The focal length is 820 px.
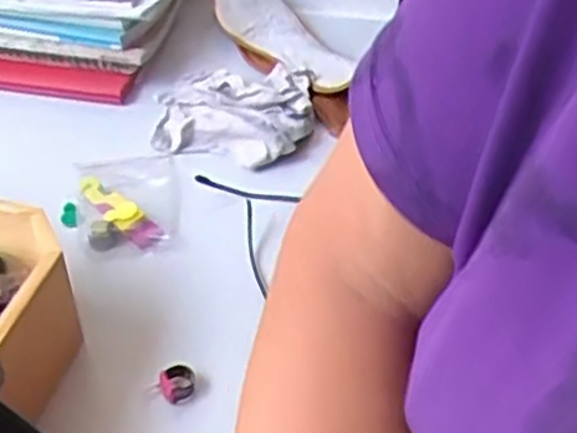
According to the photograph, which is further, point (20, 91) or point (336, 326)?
point (20, 91)

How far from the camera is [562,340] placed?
0.207 meters

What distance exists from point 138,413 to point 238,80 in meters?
0.353

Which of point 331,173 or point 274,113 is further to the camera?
point 274,113

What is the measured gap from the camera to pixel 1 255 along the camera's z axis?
55.2cm

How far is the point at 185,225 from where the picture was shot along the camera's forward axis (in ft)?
2.104

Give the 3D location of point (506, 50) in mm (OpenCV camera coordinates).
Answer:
(61, -47, 227)

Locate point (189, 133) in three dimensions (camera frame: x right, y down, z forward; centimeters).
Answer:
(-8.6, -7.2, 71.7)

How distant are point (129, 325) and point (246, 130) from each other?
216 mm

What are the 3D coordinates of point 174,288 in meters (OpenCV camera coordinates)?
(-0.085, 0.053, 0.610)

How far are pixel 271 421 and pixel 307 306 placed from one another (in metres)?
0.044

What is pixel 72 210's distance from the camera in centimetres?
64.3

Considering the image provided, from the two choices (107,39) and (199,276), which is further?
(107,39)

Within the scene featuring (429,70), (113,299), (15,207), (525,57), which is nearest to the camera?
(525,57)

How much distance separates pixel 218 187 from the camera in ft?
2.170

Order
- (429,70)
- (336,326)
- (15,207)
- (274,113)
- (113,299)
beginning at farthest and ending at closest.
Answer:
1. (274,113)
2. (113,299)
3. (15,207)
4. (336,326)
5. (429,70)

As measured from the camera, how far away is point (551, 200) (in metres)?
0.199

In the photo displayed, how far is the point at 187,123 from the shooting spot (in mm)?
719

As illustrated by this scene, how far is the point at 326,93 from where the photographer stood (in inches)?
30.49

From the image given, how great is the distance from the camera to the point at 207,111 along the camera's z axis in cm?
73.0

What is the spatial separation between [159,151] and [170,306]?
6.64 inches

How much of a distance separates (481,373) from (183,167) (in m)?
0.511

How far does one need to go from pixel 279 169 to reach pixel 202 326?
0.538ft
